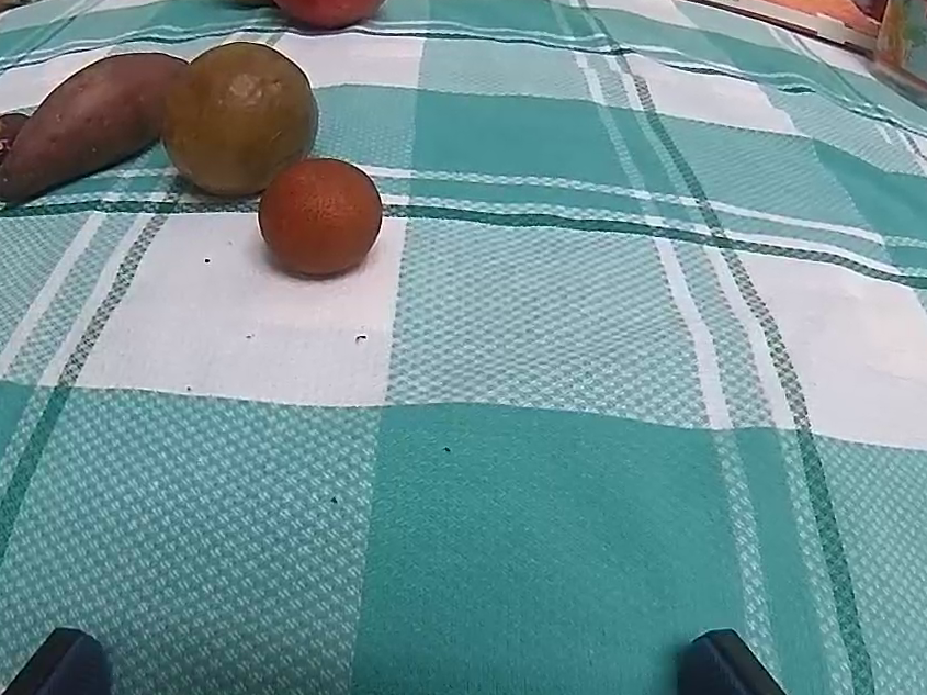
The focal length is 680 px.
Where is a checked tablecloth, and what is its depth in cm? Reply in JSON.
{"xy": [546, 479], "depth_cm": 13.4}
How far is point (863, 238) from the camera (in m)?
0.198
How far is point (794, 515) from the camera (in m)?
0.128
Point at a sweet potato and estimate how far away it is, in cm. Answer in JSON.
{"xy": [95, 122], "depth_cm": 19.7}
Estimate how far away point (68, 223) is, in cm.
19.4
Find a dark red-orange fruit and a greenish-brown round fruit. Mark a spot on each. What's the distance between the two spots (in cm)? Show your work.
Dark red-orange fruit: pixel (320, 217), depth ≈ 15.9 cm
Greenish-brown round fruit: pixel (240, 116), depth ≈ 17.4 cm
Gap in the image plane ≈ 4.6 cm
Depth gap = 17.4 - 15.9 = 1.5 cm
Distance = sqrt(gap in the image plane^2 + depth gap^2) = sqrt(4.6^2 + 1.5^2) = 4.8 cm
